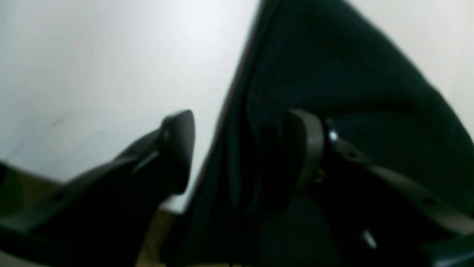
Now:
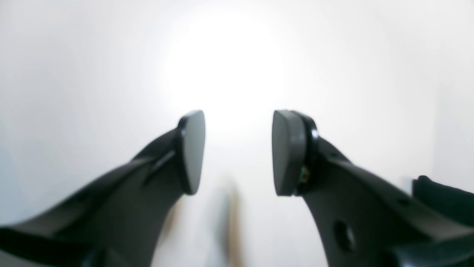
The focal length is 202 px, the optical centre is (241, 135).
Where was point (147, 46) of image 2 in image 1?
out of view
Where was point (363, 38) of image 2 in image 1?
out of view
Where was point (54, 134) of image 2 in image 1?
out of view
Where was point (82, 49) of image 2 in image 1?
out of view
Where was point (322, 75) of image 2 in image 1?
out of view
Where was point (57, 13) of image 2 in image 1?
out of view
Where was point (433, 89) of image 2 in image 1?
out of view
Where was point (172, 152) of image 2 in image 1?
on the gripper
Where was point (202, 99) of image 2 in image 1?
out of view
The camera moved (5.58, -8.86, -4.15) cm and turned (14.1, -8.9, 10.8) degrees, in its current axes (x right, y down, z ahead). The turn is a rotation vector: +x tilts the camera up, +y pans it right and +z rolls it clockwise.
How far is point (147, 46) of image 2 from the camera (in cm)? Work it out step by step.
Same point in image 1: out of view, so can't triangulate
Depth by eye: about 18.9 cm
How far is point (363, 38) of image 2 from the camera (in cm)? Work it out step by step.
Same point in image 1: out of view, so can't triangulate
Depth by eye: about 25.1 cm
